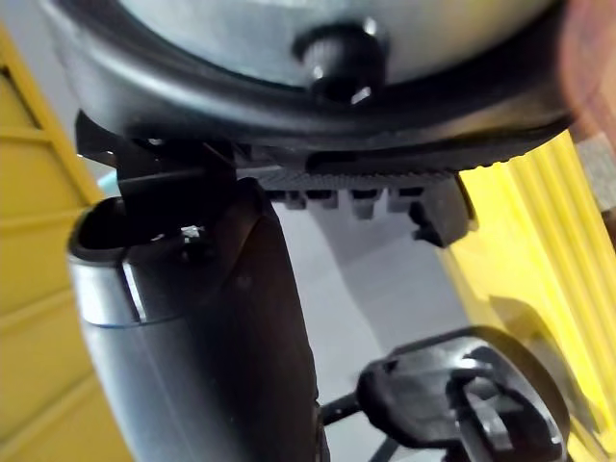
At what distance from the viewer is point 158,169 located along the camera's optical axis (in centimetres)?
6.1

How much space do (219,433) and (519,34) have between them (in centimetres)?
9.1

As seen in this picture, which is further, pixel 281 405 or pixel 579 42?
pixel 281 405

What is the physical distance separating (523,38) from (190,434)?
9.4cm

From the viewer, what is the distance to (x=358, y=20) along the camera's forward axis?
41 millimetres

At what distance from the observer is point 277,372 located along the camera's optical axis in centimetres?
7.2

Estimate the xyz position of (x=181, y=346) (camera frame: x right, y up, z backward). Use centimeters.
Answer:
(-2.5, -2.1, -5.5)

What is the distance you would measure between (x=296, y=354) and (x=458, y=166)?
0.063 m

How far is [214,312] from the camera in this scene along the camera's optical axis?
0.183 ft

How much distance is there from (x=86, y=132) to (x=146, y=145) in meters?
0.018

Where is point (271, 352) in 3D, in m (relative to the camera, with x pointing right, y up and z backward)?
(-0.010, -0.028, -0.070)

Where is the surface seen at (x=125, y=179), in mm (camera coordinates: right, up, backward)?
(-40, 12, -61)

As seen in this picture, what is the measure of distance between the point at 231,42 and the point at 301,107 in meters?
0.014

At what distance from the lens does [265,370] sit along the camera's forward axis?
0.068 metres

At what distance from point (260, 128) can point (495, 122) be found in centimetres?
4.2

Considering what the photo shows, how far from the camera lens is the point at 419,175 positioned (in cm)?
7.1

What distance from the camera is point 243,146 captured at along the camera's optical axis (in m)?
0.062

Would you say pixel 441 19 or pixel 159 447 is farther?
pixel 159 447

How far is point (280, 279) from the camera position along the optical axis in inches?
2.88

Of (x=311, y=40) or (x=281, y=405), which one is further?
(x=281, y=405)

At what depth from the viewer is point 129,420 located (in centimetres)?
6.0
